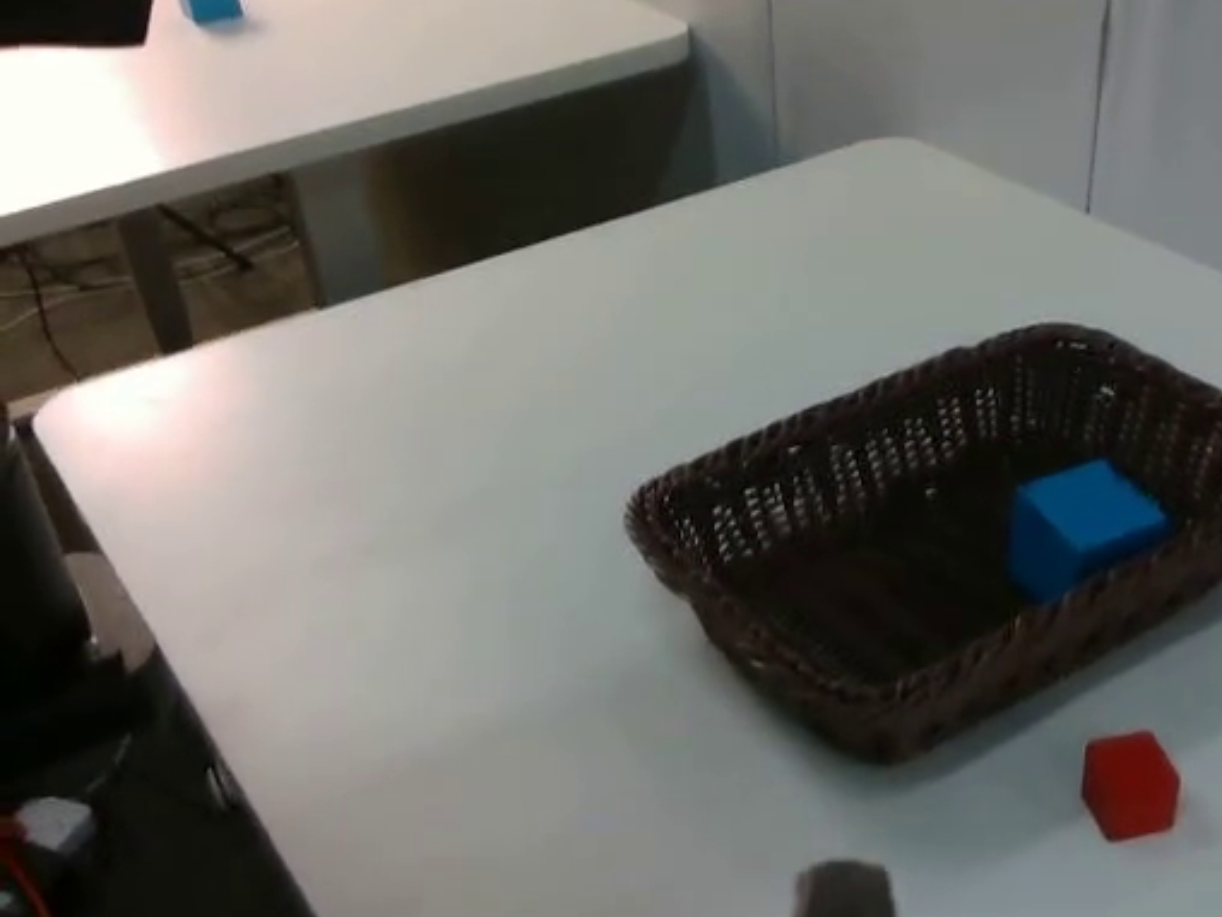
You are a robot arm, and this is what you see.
Question: True or false: the basket seen at (831,542) is not larger than the small blue cube seen at (1083,518) in real life? Format: JSON
Answer: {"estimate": "false"}

Question: Which one could be packed into the other's tight-fitting case, the small blue cube seen at (1083,518) or the basket seen at (831,542)? Format: JSON
Answer: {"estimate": "the small blue cube"}

